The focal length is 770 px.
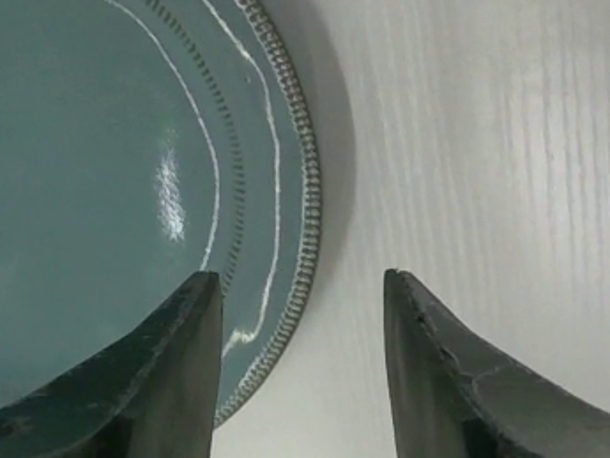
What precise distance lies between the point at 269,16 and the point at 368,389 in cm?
13.5

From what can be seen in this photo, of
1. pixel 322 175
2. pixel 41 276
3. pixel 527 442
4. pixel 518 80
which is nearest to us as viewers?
pixel 527 442

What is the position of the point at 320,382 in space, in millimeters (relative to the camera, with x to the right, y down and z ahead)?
(6, 56, 281)

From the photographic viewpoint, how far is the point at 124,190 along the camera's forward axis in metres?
0.27

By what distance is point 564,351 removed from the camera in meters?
0.26

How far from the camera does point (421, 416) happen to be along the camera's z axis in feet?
0.32

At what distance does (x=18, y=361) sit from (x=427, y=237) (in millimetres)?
161

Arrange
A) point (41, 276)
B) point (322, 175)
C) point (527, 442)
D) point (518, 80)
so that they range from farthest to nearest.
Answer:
point (41, 276), point (322, 175), point (518, 80), point (527, 442)

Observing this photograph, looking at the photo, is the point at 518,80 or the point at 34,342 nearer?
the point at 518,80

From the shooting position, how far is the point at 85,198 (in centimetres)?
26.9

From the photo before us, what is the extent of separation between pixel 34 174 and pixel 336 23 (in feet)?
0.39

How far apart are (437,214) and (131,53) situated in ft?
0.37

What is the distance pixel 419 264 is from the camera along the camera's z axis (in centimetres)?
26.1

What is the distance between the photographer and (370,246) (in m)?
0.26

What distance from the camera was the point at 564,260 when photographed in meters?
0.25

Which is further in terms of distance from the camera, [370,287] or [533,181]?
[370,287]

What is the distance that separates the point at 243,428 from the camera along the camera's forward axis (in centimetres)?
29.3

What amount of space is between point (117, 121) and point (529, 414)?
0.20 m

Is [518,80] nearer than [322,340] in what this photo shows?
Yes

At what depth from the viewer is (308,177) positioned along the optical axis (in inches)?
9.65

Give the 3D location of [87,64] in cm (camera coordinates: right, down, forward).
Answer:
(-7.2, -5.5, 25.3)

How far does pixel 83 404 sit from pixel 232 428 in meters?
0.22

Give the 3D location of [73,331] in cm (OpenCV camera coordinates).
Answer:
(-8.7, 3.8, 28.7)
